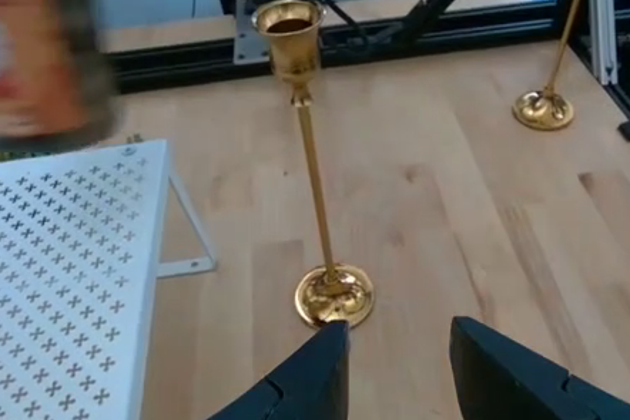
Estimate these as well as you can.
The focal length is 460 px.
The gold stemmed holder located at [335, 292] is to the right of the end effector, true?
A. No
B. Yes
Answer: A. No
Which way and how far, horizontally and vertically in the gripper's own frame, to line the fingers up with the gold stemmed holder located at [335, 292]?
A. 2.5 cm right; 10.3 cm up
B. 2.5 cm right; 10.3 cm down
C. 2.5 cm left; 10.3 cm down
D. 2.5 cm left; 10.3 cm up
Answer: C. 2.5 cm left; 10.3 cm down
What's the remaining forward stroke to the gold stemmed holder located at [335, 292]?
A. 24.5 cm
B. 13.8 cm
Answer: A. 24.5 cm
